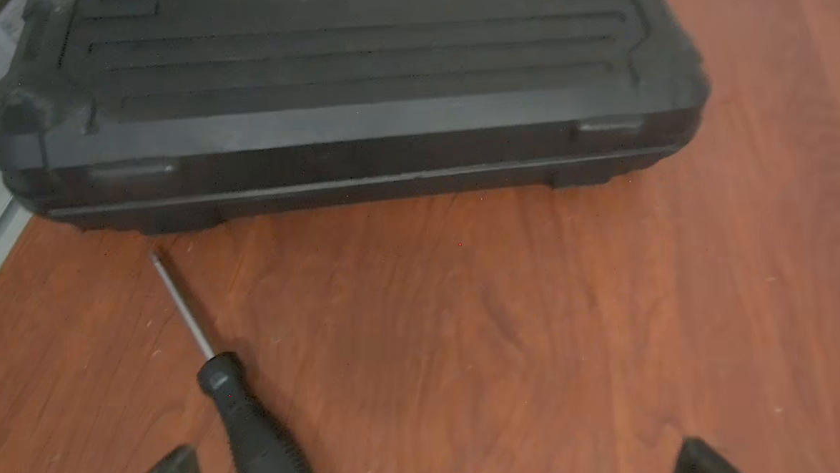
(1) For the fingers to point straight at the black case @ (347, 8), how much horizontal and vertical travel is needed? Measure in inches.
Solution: Correction is 2.1in left and 1.9in up.
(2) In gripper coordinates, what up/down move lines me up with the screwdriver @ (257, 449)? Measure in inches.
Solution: Shift 4.2in down.
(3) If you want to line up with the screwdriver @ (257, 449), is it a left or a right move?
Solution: Going by the photo, left.
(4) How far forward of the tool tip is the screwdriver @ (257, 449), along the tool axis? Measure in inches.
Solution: Estimated 3.1in.
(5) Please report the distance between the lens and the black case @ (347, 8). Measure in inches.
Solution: The depth is 10.7in.
